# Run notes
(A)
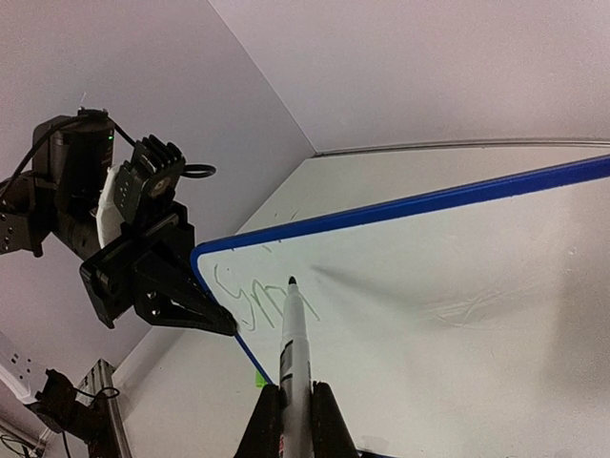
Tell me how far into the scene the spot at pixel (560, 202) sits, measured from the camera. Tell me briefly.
About 3.3 in from the camera.
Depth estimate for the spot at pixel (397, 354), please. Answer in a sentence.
It's 6.0 in away.
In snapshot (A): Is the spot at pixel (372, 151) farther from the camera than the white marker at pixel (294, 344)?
Yep
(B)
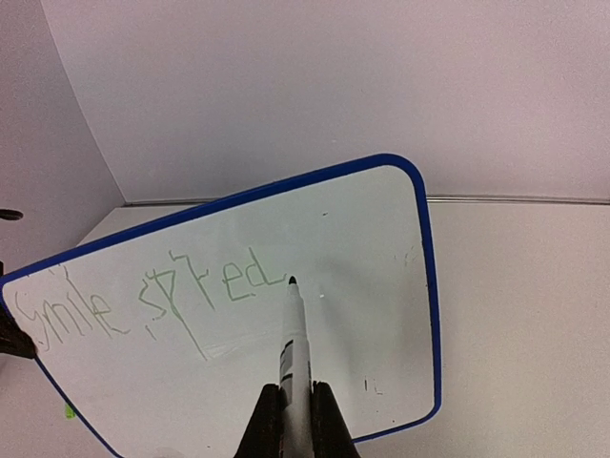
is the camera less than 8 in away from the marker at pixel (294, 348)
Yep
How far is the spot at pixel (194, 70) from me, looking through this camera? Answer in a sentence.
That's 21.2 in.
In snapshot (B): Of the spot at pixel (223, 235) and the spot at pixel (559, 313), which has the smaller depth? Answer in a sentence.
That would be the spot at pixel (223, 235).
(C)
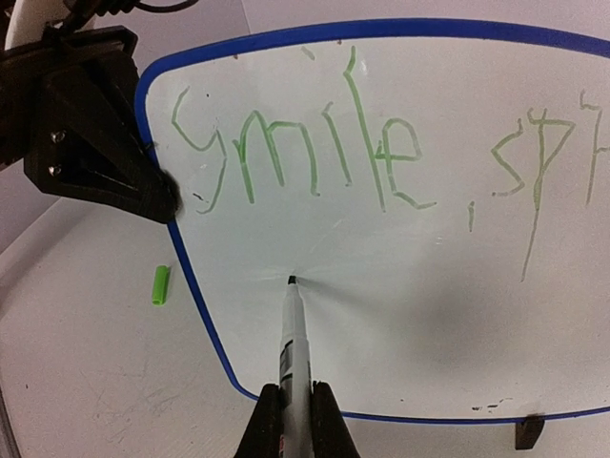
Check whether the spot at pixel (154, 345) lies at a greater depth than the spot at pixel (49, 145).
Yep
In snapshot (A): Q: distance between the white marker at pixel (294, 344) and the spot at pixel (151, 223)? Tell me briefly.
Somewhere around 6.8 in.
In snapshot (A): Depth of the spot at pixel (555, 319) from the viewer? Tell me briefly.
Roughly 4.0 in from the viewpoint.
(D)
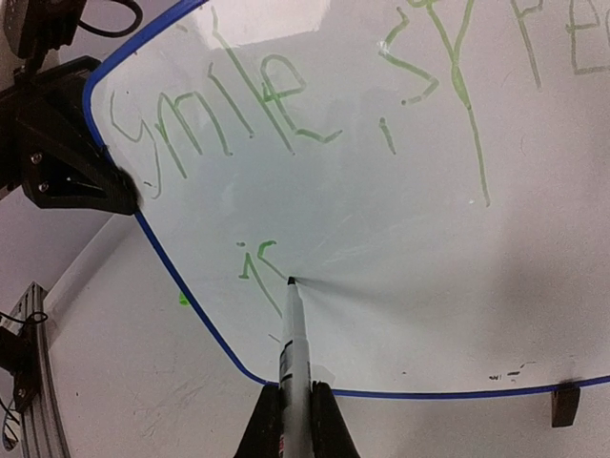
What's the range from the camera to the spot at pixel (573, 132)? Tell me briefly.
Around 2.6 in.
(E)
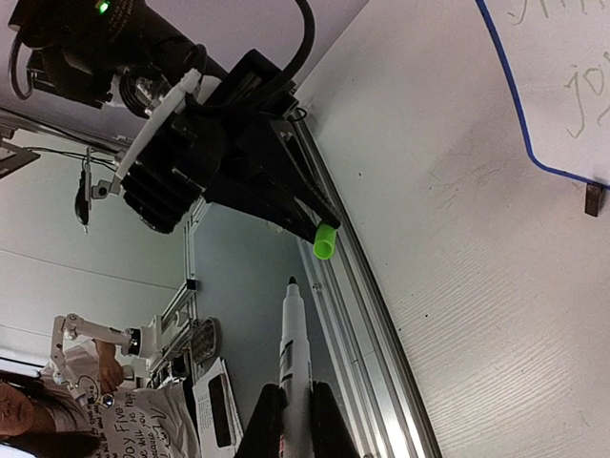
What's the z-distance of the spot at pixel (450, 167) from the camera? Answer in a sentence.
The spot at pixel (450, 167) sits about 13.5 in away.
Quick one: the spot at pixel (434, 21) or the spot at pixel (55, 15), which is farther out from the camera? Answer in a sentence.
The spot at pixel (434, 21) is the more distant one.
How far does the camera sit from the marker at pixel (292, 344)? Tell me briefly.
Roughly 4.0 in.
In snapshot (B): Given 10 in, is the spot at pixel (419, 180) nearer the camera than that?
Yep
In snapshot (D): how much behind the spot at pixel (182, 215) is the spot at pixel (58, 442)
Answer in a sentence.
Depth difference is 4.7 in.
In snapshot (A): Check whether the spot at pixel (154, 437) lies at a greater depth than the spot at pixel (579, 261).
Yep
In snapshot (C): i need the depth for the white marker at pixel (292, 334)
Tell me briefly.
Roughly 4.1 in.
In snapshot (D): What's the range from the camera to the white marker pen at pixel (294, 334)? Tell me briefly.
4.1 in from the camera.
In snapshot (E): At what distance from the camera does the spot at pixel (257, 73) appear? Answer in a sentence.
The camera is 6.2 in from the spot at pixel (257, 73).
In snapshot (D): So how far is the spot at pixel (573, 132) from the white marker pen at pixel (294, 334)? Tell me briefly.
~4.2 in
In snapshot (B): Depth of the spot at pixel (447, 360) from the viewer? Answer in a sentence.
The depth is 10.9 in.
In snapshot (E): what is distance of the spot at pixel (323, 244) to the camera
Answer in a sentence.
The depth is 7.2 in.
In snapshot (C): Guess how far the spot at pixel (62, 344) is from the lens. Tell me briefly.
About 11.1 in.
